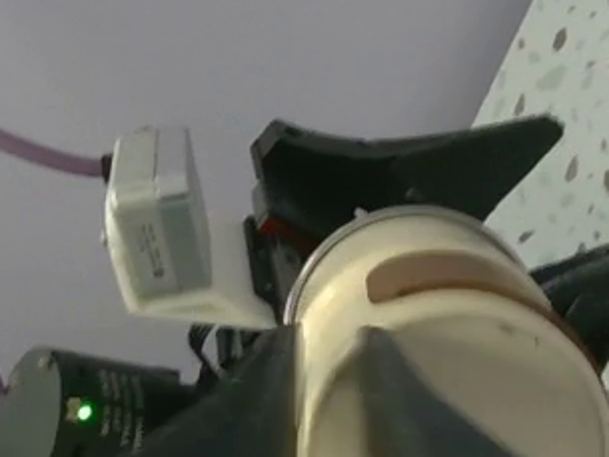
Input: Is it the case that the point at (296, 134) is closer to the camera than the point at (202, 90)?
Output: Yes.
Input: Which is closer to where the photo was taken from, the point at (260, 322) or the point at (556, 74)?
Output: The point at (260, 322).
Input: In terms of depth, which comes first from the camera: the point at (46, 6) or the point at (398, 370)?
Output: The point at (398, 370).
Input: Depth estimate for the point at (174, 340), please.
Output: Roughly 32.2 inches.
